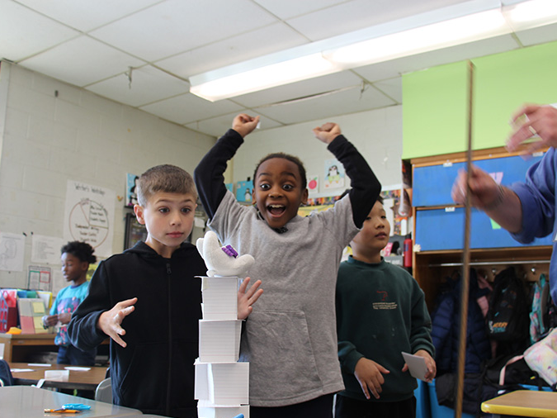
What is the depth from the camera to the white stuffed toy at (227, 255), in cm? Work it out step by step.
Edges: (196, 240), (247, 272)
Real span across the line of sight: about 13.5 cm
Apparent span = sqrt((247 - 196)^2 + (272 - 240)^2) = 60 px
Focal length: about 540 px
Depth = focal length * real span / apparent span = 540 * 13.5 / 60 = 121.5 cm
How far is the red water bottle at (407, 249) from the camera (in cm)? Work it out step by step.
Edges: (407, 236), (407, 268)
Real span across the line of sight: about 26.0 cm
Apparent span = 268 - 236 = 32 px
Depth = focal length * real span / apparent span = 540 * 26.0 / 32 = 438.8 cm
